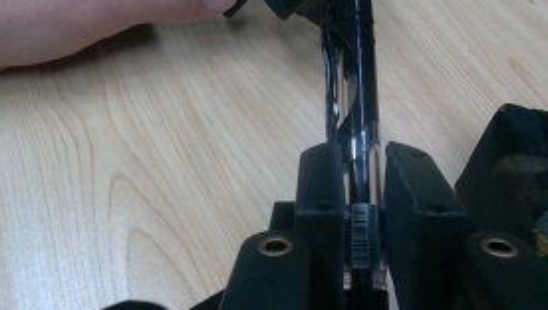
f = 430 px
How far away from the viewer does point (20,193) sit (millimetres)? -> 196
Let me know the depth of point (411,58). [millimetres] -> 244
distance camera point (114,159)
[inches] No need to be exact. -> 8
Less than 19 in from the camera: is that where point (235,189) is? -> Yep.
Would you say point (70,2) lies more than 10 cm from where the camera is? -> Yep.
